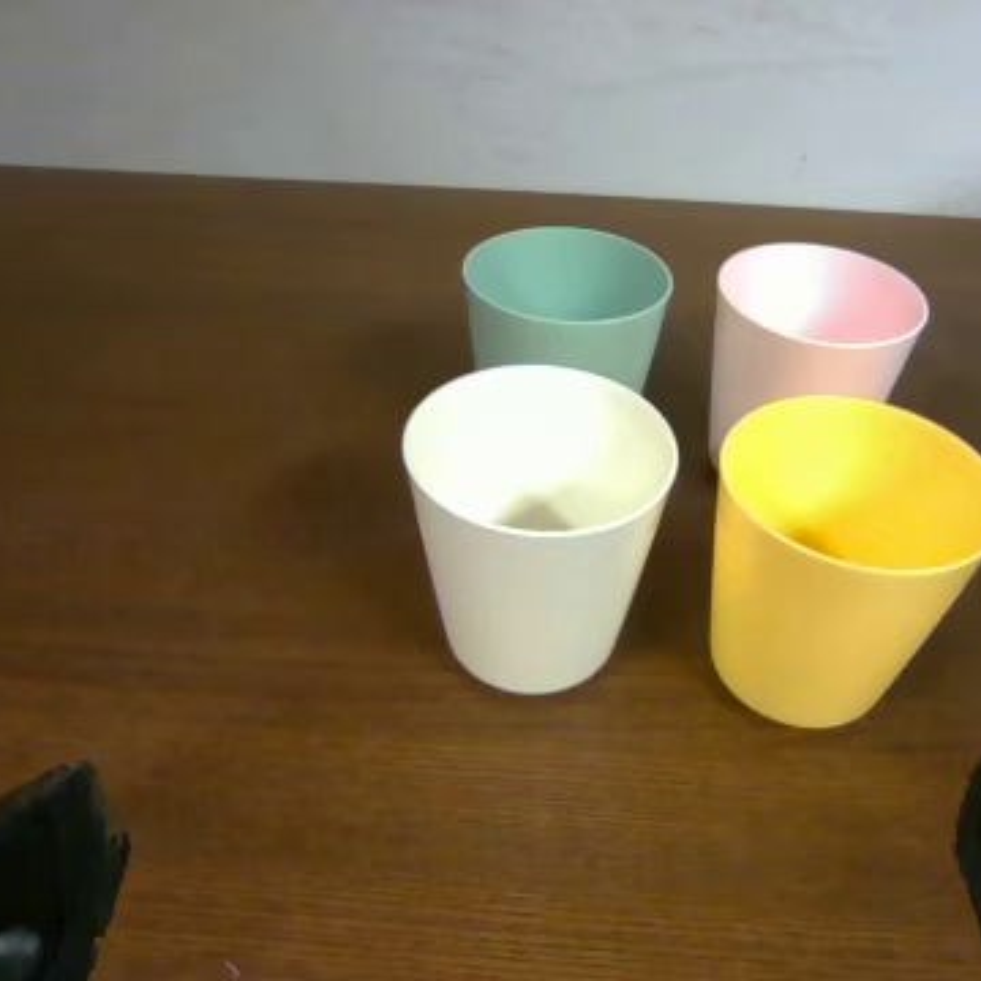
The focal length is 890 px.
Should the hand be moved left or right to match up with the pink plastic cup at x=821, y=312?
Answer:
right
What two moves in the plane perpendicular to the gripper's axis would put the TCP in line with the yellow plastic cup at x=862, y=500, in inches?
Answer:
right: 4.0 / down: 2.2
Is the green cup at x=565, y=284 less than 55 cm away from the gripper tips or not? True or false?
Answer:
True.
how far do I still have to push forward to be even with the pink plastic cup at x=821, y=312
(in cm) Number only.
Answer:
28.6
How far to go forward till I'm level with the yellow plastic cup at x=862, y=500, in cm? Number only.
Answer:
18.7
